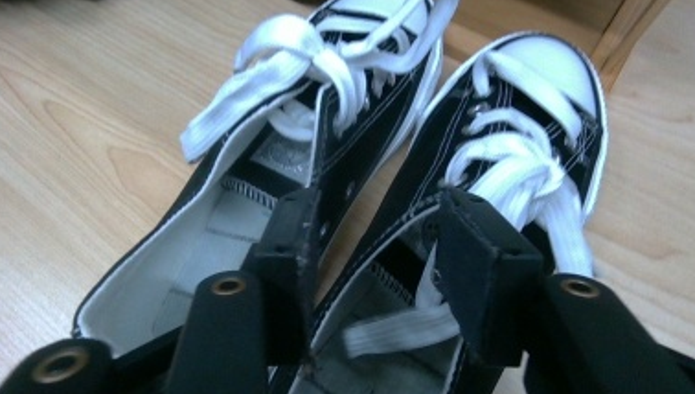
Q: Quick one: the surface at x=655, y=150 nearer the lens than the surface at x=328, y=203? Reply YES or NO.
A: NO
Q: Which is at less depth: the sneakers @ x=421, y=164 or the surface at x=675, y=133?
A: sneakers @ x=421, y=164
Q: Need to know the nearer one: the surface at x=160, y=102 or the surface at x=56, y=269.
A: surface at x=56, y=269
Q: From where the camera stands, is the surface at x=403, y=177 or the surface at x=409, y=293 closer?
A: surface at x=409, y=293
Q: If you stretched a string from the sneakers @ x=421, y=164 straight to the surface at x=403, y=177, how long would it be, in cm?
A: 0.9
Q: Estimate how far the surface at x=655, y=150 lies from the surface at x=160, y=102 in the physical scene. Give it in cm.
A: 29.7
